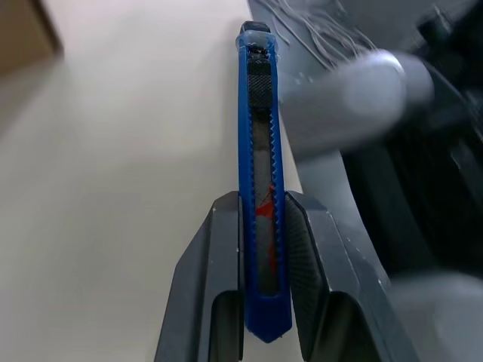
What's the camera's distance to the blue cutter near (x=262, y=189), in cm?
Its depth is about 9.5 cm.
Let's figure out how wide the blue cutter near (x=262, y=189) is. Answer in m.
0.015 m
